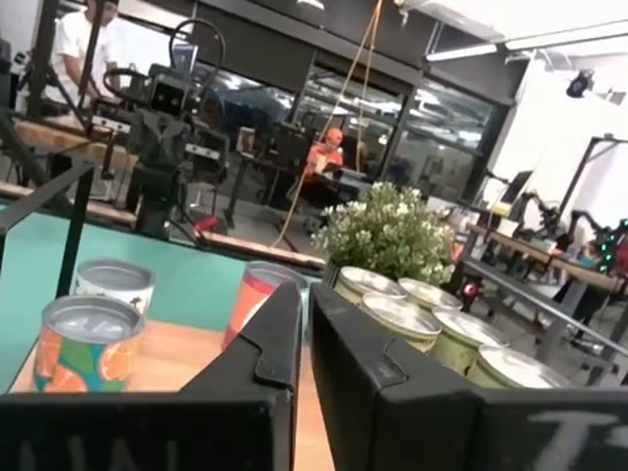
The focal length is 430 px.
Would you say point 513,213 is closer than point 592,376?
No

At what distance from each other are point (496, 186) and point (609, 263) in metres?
1.732

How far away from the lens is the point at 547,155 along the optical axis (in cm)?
452.5

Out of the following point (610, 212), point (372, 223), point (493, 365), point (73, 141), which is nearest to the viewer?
point (493, 365)

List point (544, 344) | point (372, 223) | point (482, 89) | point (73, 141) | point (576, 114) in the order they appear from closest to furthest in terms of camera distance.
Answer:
point (372, 223)
point (73, 141)
point (544, 344)
point (576, 114)
point (482, 89)

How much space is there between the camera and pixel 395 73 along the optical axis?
16.156 ft

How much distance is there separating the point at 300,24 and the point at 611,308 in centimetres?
392.5

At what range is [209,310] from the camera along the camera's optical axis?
552 mm

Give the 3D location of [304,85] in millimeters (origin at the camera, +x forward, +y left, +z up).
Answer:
(4848, 123, 1699)

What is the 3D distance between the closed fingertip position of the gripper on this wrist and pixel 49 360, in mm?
216

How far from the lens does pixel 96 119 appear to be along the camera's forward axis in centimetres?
53.3

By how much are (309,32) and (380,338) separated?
515.2 centimetres

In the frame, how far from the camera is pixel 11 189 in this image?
0.727 metres

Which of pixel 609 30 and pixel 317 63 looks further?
pixel 317 63

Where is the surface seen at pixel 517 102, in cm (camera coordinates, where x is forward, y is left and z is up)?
(514.7, -232.4, 153.1)

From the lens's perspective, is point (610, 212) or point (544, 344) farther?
point (610, 212)

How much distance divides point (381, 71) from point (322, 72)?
0.664 meters

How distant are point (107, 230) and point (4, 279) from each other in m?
0.249

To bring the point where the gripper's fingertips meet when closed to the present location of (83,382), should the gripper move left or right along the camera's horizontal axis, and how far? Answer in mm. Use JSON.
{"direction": "left", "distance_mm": 140}

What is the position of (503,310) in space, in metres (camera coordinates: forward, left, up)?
(3.798, -1.593, -0.640)

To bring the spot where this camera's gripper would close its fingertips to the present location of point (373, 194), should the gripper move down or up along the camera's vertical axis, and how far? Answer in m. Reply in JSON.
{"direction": "up", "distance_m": 0.072}

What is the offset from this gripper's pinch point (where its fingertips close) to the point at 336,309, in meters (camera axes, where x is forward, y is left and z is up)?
(-0.021, -0.005, 0.003)

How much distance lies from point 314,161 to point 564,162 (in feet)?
7.955

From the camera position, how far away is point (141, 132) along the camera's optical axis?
1.679 feet

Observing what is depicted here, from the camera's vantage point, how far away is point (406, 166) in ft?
16.881

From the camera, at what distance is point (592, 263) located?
10.796ft

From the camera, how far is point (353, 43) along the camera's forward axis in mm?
4814
